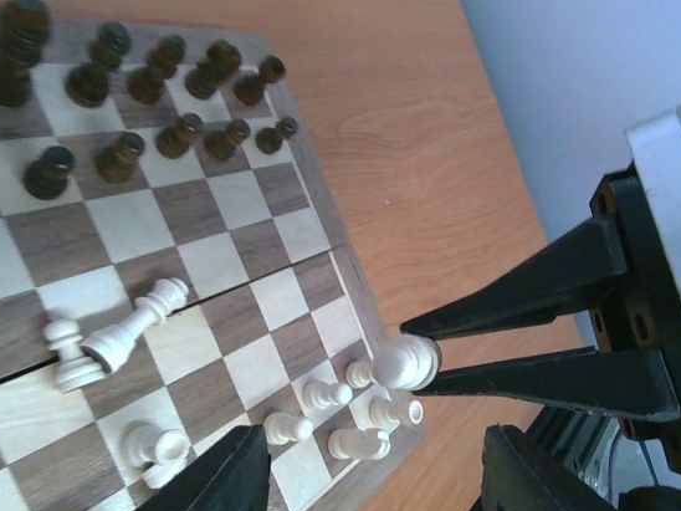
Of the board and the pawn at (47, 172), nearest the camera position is the pawn.
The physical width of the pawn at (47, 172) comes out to 0.6 in.
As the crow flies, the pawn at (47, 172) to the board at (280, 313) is 5.0 in.
